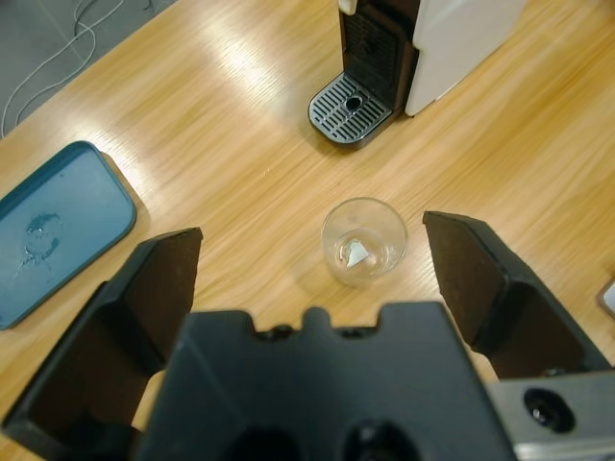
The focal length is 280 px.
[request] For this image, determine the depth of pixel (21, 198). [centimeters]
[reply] Roughly 38.6 centimeters
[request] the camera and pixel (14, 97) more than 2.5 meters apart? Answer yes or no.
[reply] No
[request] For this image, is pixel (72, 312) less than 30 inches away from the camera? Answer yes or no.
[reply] Yes
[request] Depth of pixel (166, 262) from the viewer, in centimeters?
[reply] Roughly 9.4 centimeters
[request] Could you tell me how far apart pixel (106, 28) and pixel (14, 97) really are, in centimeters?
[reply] Roughly 63.3 centimeters
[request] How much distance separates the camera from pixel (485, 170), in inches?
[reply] Roughly 12.8 inches
